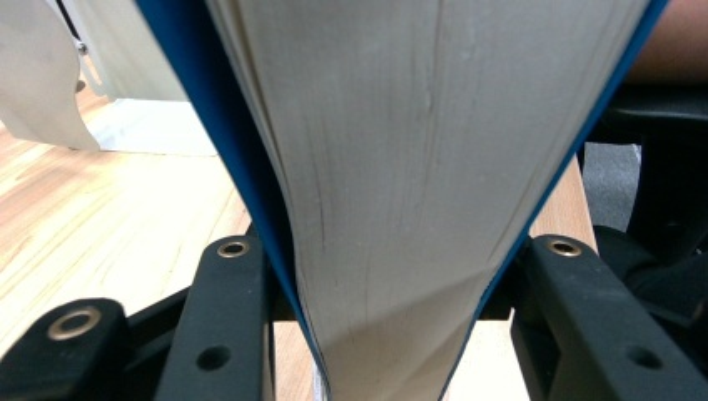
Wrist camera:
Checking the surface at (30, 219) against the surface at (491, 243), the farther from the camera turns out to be the surface at (30, 219).
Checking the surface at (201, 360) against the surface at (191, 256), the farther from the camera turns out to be the surface at (191, 256).
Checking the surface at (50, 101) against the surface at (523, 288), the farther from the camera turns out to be the surface at (50, 101).
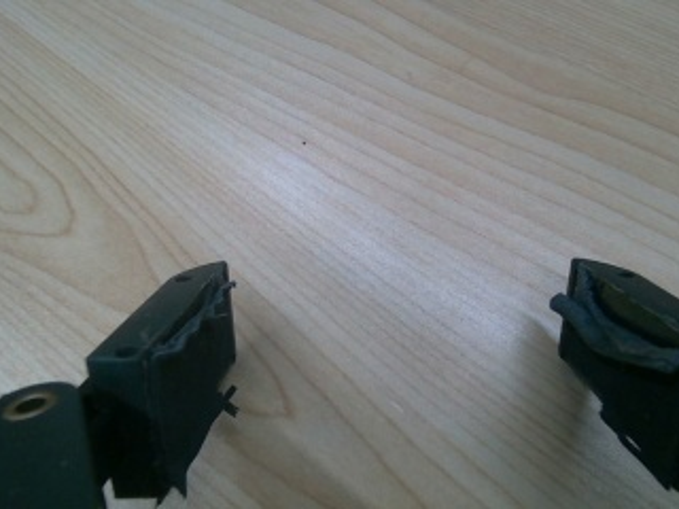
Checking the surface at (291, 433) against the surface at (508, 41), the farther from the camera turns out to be the surface at (508, 41).
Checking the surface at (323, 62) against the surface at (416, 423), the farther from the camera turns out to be the surface at (323, 62).
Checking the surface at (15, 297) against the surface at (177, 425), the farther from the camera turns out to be the surface at (15, 297).
